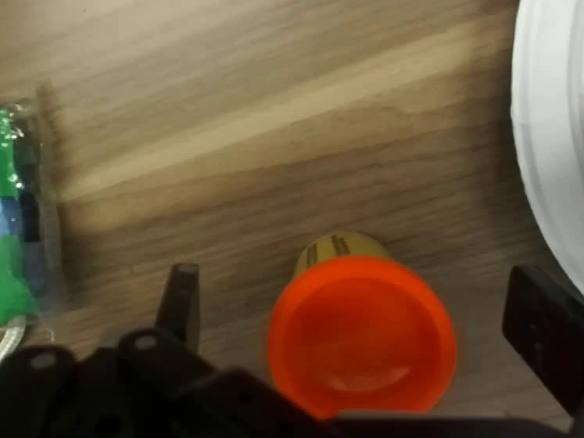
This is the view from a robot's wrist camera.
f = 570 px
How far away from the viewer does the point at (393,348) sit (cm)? Close to 16.0 centimetres.
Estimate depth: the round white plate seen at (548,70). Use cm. Somewhere near 17.0 centimetres.
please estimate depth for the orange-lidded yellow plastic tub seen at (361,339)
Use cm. Maybe 16.0 centimetres.
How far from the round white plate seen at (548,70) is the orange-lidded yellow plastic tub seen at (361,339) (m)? Straight line: 0.094 metres.
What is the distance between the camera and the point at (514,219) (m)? Its depth is about 0.203 metres.
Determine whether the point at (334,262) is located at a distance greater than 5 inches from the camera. yes
